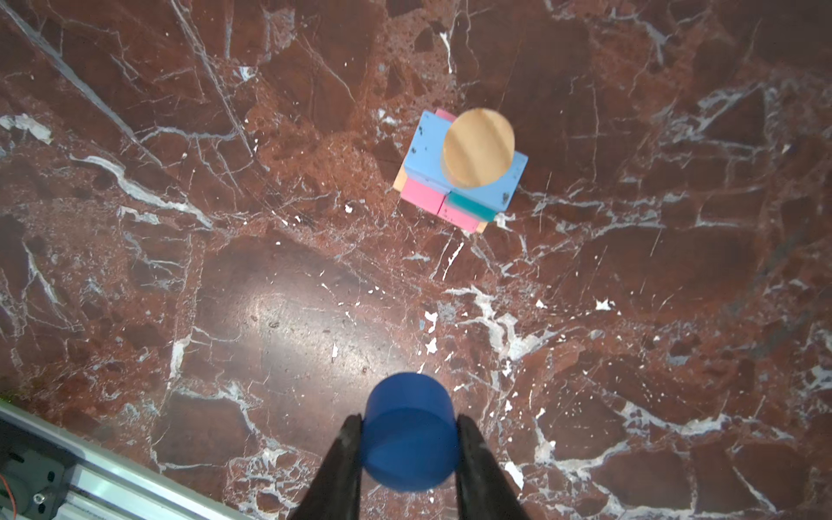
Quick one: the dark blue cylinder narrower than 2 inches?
yes
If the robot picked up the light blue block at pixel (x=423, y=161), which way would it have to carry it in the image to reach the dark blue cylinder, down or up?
down
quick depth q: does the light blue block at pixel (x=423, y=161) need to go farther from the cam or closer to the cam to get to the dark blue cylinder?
closer
